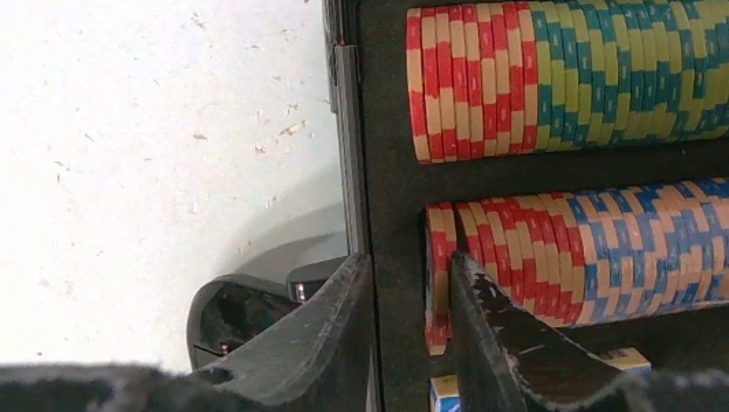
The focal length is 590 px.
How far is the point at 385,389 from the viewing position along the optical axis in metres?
0.17

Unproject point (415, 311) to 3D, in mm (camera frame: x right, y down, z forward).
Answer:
(15, 29, 164)

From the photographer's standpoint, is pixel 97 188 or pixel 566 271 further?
pixel 97 188

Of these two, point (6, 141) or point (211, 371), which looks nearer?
point (211, 371)

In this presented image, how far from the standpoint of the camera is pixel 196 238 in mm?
208

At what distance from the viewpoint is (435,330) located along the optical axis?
0.519ft

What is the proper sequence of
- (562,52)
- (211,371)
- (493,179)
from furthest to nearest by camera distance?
1. (493,179)
2. (562,52)
3. (211,371)

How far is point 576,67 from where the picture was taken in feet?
0.44

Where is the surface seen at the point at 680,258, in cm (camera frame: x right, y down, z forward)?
(8.3, 1.4, 14.9)

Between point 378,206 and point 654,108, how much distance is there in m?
0.07

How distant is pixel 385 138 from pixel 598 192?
6.1 centimetres

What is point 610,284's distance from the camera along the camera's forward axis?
0.15 meters

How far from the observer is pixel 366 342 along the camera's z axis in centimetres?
11.1

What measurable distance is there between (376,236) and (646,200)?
0.243ft

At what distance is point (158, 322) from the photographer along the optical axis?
216 mm

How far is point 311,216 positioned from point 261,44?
2.37 inches

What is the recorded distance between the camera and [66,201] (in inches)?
7.91

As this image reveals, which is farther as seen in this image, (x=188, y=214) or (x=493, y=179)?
(x=188, y=214)

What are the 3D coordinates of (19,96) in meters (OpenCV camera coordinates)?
(-0.106, -0.034, 0.190)

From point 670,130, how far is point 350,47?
0.279ft

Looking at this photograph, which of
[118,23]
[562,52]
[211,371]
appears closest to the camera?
[211,371]

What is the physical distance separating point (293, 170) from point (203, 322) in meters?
0.06

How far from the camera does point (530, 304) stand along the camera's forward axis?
0.15m
